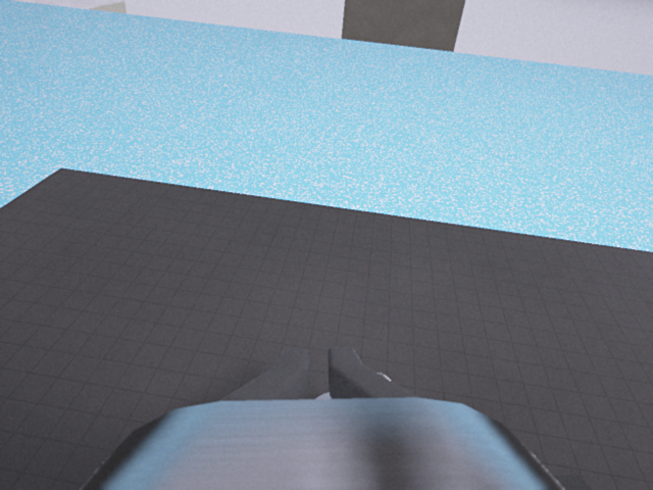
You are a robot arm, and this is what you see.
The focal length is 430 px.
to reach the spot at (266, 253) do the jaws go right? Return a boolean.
False
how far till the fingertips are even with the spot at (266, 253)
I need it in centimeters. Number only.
10.3
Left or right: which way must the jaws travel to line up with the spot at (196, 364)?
left
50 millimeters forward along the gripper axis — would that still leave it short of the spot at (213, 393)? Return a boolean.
False
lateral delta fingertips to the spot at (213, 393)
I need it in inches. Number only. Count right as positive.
-1.7
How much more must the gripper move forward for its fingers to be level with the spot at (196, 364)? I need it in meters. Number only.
0.033
